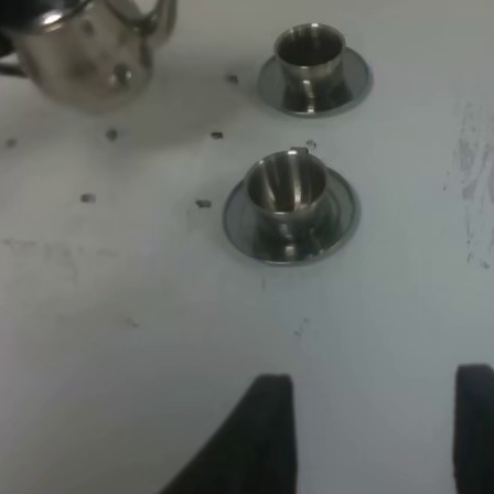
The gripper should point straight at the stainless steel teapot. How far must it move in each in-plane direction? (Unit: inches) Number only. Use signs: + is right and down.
[-5.7, -1.2]
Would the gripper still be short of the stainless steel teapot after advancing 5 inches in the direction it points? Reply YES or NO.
YES.
